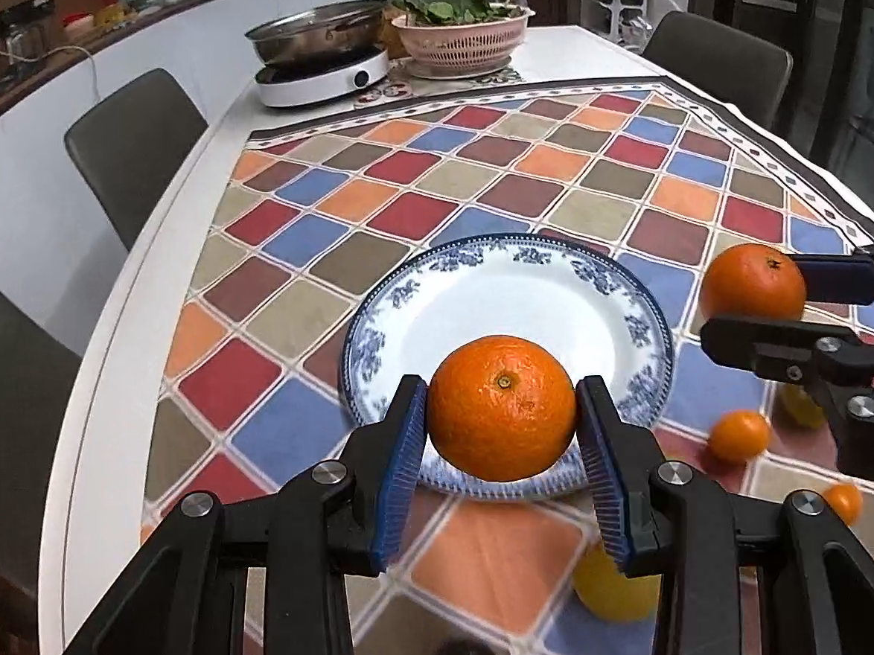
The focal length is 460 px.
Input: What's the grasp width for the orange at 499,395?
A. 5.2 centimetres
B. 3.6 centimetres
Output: B
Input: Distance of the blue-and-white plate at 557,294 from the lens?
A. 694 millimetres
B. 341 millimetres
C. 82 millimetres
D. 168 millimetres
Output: B
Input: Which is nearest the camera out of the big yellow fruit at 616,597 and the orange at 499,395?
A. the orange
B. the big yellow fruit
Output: A
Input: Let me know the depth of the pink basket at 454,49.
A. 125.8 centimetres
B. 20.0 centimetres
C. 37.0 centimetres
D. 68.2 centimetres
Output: D
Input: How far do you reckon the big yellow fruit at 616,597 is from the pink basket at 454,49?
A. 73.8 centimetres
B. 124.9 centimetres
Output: A
